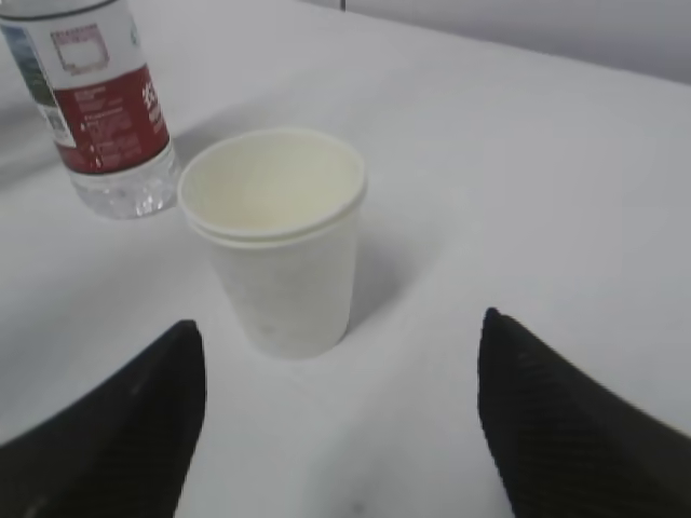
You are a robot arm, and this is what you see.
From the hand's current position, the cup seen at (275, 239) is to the left.
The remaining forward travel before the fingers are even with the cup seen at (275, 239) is 8 centimeters.
